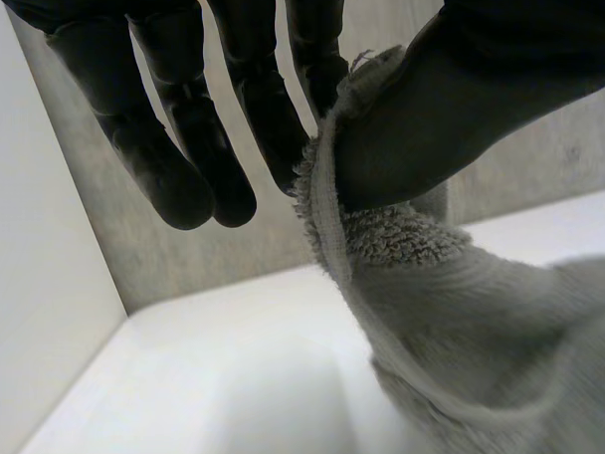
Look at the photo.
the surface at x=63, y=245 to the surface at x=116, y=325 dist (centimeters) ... 15.4
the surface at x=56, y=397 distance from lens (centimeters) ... 43.8
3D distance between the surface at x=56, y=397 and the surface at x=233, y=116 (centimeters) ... 43.1
